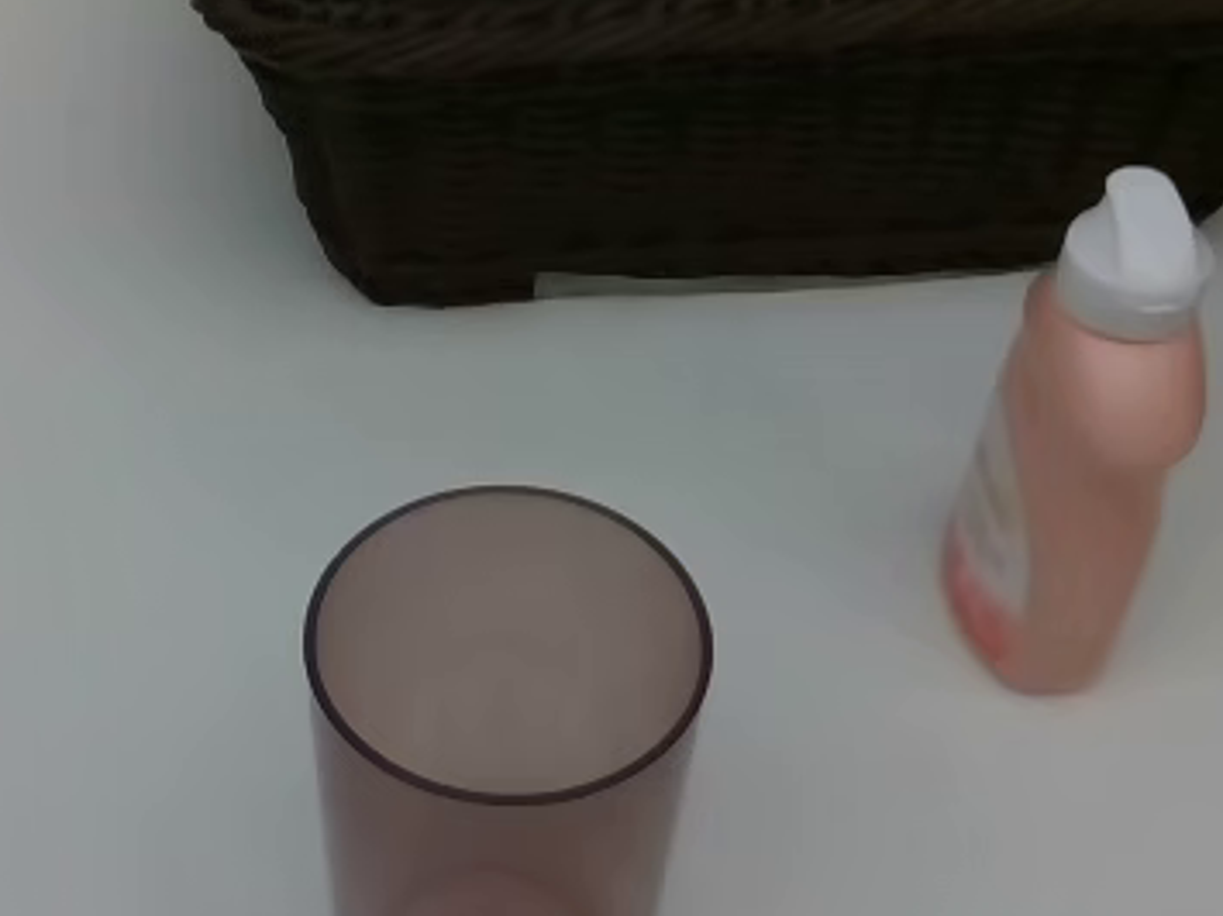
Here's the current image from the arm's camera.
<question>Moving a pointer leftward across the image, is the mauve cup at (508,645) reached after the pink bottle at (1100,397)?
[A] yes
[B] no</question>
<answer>[A]</answer>
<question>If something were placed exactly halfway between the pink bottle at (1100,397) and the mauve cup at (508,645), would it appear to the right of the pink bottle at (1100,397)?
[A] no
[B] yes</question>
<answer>[A]</answer>
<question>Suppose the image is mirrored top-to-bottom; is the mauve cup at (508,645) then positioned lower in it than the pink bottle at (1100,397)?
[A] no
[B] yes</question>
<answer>[A]</answer>
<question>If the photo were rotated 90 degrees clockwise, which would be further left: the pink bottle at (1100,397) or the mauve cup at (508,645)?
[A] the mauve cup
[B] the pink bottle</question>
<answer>[A]</answer>
